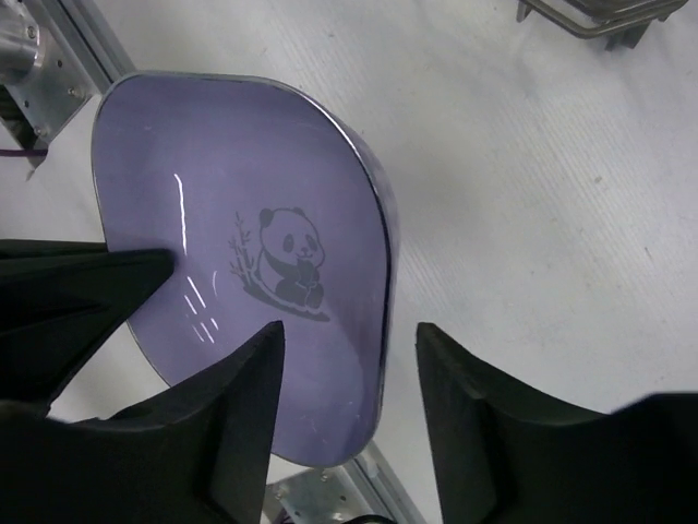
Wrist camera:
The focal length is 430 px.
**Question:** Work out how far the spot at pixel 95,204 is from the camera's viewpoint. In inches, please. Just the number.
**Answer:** 16.7

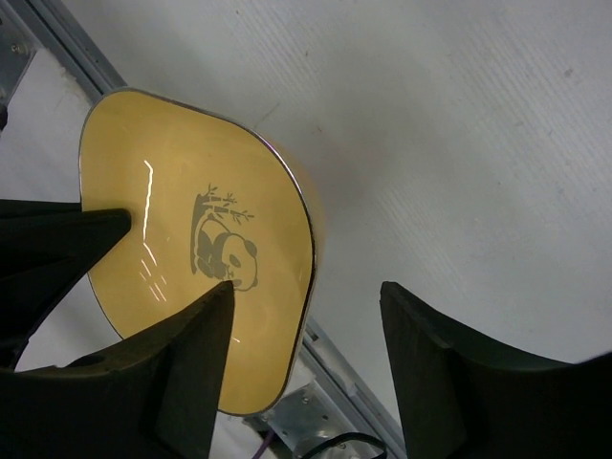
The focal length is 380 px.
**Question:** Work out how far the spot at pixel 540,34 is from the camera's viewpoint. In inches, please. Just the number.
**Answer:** 9.0

